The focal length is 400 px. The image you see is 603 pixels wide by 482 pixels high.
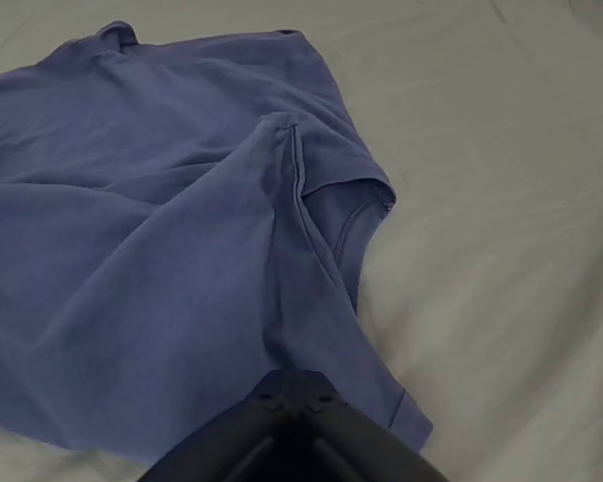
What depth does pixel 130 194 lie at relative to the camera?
0.209 m

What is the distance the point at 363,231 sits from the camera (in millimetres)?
216

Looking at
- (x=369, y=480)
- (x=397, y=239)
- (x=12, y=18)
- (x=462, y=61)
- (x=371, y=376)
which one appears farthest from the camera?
(x=12, y=18)

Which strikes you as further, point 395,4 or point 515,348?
point 395,4

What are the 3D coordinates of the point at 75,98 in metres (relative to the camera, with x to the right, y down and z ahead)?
(-0.191, -0.116, 0.285)

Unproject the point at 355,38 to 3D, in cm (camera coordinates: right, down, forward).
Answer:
(5.4, -20.1, 35.9)

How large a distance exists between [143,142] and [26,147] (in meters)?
0.106

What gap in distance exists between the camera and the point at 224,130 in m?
0.250

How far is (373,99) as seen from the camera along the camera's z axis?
29.3 centimetres

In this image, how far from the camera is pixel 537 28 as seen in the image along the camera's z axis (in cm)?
39.7

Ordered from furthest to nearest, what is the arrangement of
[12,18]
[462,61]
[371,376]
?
1. [12,18]
2. [462,61]
3. [371,376]

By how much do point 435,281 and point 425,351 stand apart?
0.039m

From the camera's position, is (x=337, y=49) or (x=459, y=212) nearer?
(x=459, y=212)

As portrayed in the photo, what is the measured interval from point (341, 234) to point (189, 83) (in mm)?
175

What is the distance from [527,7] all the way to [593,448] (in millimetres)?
560

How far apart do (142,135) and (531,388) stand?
0.274m

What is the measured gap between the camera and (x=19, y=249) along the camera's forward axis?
0.188 metres

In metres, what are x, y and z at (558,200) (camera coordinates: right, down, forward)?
(0.172, -0.023, 0.230)

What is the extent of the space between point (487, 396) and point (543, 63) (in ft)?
1.168

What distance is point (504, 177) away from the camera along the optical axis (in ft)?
0.798

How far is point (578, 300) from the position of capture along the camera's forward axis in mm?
187

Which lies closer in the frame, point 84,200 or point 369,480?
point 369,480

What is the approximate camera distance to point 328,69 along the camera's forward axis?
0.989 ft
